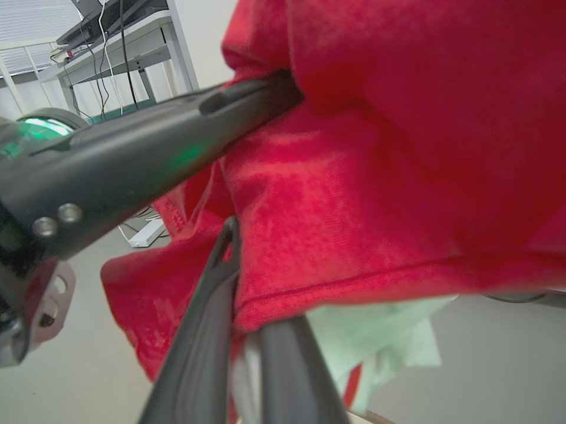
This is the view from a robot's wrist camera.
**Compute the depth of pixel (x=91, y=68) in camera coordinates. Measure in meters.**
1.068 m

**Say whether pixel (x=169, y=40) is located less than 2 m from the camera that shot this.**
yes

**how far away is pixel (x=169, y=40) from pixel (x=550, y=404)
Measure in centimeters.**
128.9 cm

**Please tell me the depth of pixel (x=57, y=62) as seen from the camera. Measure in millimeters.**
1197 mm

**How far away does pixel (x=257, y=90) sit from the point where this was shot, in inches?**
3.7 in

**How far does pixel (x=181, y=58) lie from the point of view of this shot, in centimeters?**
74.2 cm

